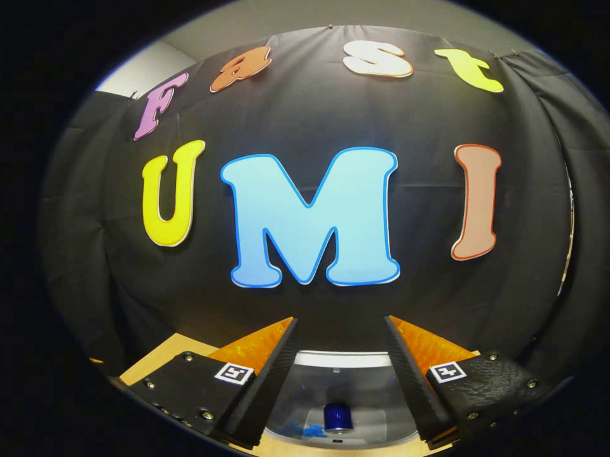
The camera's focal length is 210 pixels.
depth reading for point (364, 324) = 403mm
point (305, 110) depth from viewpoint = 371mm
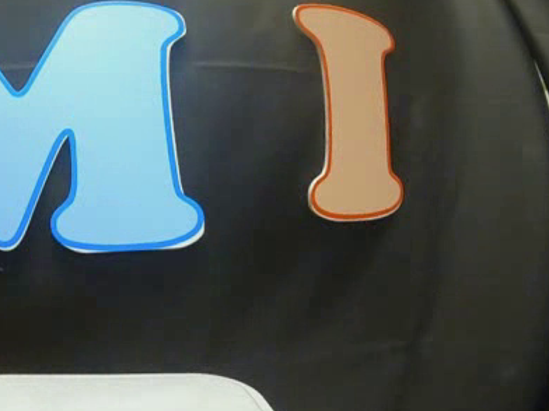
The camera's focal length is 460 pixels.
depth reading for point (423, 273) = 589mm
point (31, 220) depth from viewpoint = 365mm
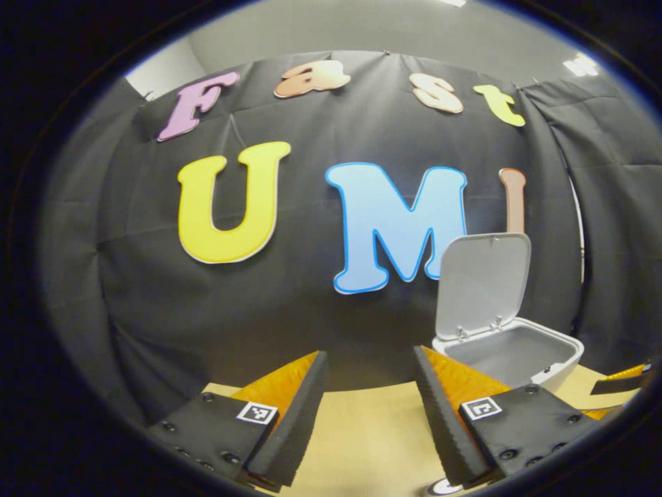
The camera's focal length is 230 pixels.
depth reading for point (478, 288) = 311mm
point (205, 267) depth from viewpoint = 514mm
